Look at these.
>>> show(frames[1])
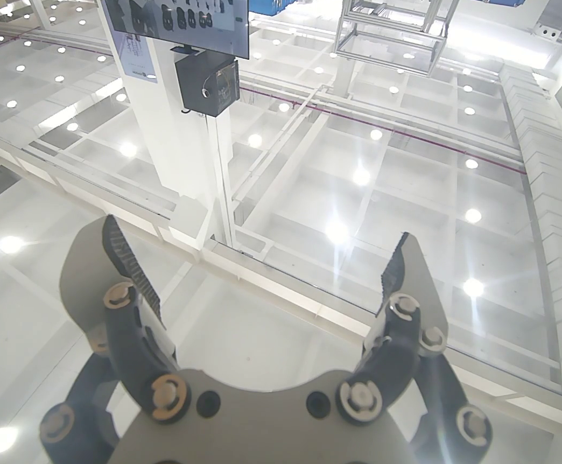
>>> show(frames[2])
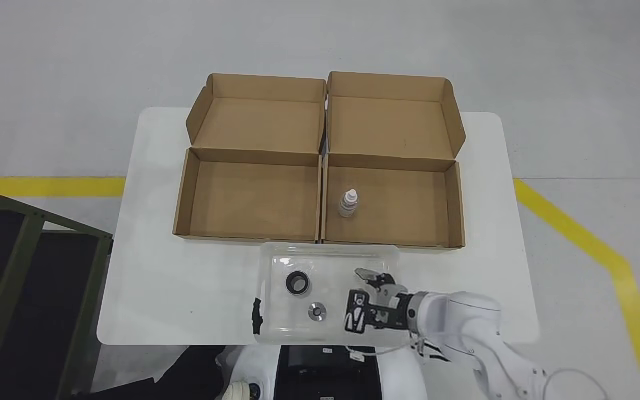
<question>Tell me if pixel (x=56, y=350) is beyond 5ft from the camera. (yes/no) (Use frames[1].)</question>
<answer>Yes</answer>
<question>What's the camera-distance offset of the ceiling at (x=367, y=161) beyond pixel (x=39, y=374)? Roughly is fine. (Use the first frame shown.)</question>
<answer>5ft</answer>
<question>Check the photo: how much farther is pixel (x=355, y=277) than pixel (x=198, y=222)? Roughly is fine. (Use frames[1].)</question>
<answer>2ft</answer>
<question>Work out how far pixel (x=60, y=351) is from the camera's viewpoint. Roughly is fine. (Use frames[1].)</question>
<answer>9ft</answer>
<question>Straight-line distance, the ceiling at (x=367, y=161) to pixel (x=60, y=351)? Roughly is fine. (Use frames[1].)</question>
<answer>16ft</answer>
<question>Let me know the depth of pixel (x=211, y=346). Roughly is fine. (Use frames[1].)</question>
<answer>10ft</answer>
